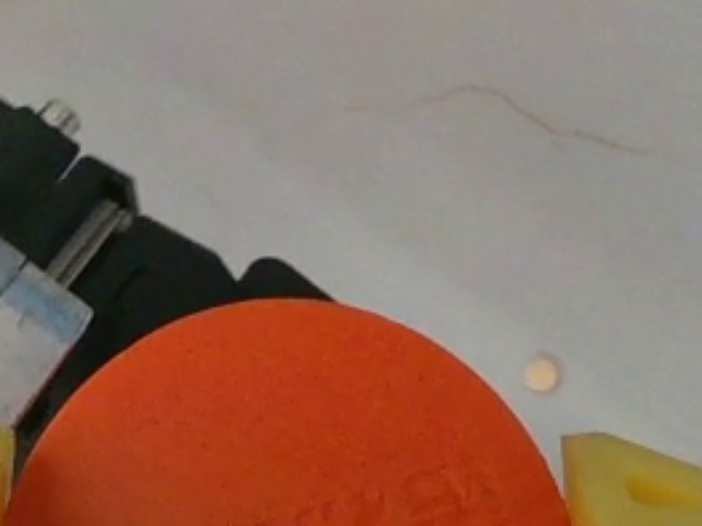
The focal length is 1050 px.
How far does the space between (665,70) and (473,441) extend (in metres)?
0.334

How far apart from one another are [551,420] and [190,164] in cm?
18.2

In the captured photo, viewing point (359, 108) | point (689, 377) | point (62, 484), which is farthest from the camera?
point (359, 108)

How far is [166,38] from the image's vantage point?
470 mm

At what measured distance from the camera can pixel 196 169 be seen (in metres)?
0.445

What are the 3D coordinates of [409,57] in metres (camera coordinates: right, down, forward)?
(0.024, -0.085, 0.428)

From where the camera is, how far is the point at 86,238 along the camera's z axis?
17.6 centimetres

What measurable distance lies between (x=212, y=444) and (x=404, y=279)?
31.8 cm

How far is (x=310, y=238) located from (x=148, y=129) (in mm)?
97

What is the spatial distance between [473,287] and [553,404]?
0.050 m

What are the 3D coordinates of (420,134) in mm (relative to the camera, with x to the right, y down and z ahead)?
(27, -51, 417)

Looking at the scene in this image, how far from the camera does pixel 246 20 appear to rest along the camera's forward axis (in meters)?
0.460

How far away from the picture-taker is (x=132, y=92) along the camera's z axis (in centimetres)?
46.8

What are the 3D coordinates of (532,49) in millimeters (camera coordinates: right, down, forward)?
(71, -85, 412)

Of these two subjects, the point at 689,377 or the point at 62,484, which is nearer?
the point at 62,484

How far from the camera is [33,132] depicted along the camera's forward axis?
0.116m

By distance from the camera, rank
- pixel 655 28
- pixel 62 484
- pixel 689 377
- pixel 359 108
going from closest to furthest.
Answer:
pixel 62 484 → pixel 689 377 → pixel 655 28 → pixel 359 108

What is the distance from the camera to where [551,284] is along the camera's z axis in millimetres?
384

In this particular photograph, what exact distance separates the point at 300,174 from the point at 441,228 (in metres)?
0.064

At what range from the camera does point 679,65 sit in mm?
392

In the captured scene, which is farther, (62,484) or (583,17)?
(583,17)

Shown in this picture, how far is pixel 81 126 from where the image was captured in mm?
471
